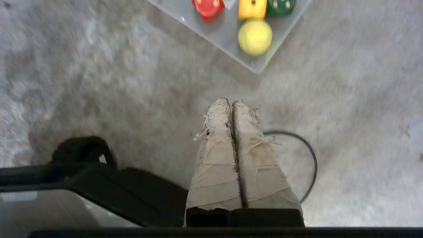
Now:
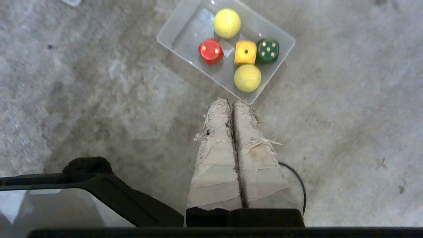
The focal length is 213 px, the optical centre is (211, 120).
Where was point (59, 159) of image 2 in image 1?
[51, 138]
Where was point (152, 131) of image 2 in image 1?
[146, 104]
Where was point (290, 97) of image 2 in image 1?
[306, 58]
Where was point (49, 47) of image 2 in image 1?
[6, 5]
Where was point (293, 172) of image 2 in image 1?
[305, 143]
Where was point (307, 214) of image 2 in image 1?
[317, 184]
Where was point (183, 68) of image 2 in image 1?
[175, 27]
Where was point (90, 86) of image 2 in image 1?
[68, 55]
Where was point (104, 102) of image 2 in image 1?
[87, 73]
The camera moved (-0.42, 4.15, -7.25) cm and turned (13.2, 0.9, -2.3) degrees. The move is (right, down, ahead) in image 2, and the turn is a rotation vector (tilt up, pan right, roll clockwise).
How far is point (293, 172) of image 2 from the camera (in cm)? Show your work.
Same point in image 1: (305, 143)
Lens distortion: small
Corrected for the turn = (305, 143) rotated by (-13.2, -0.9, 2.3) degrees = (304, 198)
Disparity in y = 198 - 172 = 26 px
Pixels from centre = 198 - 120 = 78 px
Depth = (focal length · move down - pixels from centre · move ahead) / disparity = (213 · 4.15 - 78 · (-7.25)) / 26 = (883.95 - (-565.5)) / 26 = 1449.45 / 26 = 55.7 cm
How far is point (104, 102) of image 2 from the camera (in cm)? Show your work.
Same point in image 1: (87, 73)
Lens distortion: small
Corrected for the turn = (87, 73) rotated by (-13.2, -0.9, 2.3) degrees = (87, 118)
Disparity in x = 87 - 104 = -17 px
Pixels from centre = 87 - 211 = -124 px
Depth = (focal length · move right - pixels from centre · move ahead) / disparity = (213 · (-0.42) - (-124) · (-7.25)) / (-17) = (-89.46 - 899) / (-17) = -988.46 / (-17) = 58.1 cm
